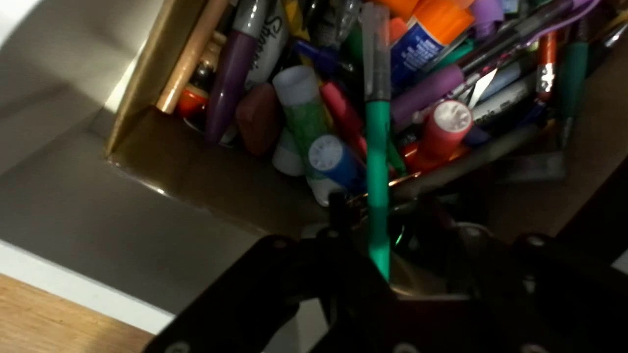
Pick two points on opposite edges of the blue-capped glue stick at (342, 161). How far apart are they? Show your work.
Real size ≈ 1.7 cm
Opposite edges: (331, 179), (350, 150)
Size in the image = √((350 - 331)² + (179 - 150)²) = 35 px
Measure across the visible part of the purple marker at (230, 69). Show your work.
Real size ≈ 1.3 cm
Opposite edges: (218, 65), (247, 74)
Size in the image = √((247 - 218)² + (74 - 65)²) = 30 px
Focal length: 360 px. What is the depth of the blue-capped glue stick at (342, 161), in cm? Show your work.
Distance = focal length × real size / size in the image = 360 × 1.7 / 35 = 17.5 cm
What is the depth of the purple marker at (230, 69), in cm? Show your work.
Distance = focal length × real size / size in the image = 360 × 1.3 / 30 = 15.6 cm
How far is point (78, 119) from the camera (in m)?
0.19
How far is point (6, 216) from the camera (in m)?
0.13
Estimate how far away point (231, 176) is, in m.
0.17
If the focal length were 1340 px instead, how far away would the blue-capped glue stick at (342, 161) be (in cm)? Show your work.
Distance = focal length × real size / size in the image = 1340 × 1.7 / 35 = 65.1 cm
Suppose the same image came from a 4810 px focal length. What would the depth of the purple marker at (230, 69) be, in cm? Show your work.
Distance = focal length × real size / size in the image = 4810 × 1.3 / 30 = 208.4 cm
